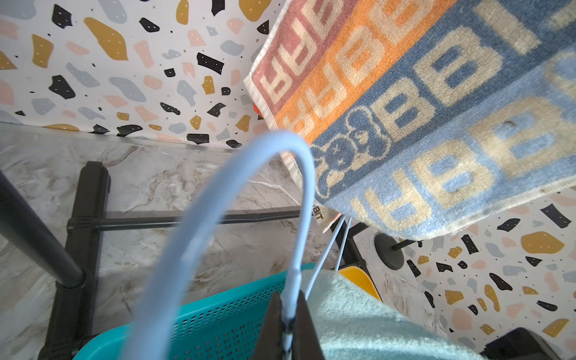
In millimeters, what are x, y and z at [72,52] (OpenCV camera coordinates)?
(-323, -194, 308)

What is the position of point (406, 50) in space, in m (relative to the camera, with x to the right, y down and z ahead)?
(0.107, -0.112, 0.177)

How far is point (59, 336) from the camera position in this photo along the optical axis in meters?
0.243

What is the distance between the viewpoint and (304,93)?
26.0 cm

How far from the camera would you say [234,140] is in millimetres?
576

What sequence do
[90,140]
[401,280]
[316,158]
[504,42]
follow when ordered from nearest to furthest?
[504,42], [316,158], [90,140], [401,280]

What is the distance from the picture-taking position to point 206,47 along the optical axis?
36.8cm

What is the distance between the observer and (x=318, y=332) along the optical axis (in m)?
0.209

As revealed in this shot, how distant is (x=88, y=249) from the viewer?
0.298 meters

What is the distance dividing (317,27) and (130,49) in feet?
1.008

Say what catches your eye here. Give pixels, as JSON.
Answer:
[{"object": "thin pale-blue wire hanger", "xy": [215, 187]}]

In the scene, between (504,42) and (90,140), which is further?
(90,140)

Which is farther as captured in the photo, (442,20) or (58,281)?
(58,281)

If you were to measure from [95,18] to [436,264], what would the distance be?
3.166 ft

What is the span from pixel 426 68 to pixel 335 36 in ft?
0.328

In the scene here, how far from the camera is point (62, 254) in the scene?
0.207 m

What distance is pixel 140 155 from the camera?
45.1 cm

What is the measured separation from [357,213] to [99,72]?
458mm
